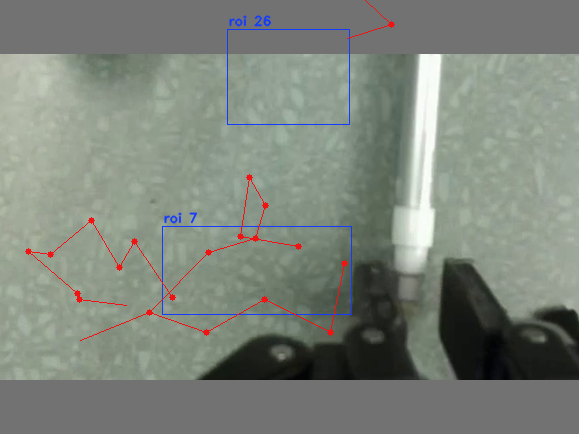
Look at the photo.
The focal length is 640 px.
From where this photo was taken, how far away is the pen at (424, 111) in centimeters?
17.1 centimetres.
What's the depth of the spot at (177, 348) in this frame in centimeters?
18.8 centimetres.
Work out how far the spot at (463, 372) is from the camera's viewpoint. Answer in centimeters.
15.3 centimetres.
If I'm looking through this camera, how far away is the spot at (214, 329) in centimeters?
18.6 centimetres.
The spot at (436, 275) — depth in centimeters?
18.6 centimetres.
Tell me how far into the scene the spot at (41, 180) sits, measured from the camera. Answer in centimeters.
17.9 centimetres.
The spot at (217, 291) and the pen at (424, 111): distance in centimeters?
7.6 centimetres.
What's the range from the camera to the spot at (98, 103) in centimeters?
17.5 centimetres.
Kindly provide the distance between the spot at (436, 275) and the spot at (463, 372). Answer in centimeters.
3.8 centimetres.
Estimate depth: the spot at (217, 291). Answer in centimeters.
18.4 centimetres.
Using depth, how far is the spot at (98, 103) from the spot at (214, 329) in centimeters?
7.1 centimetres.
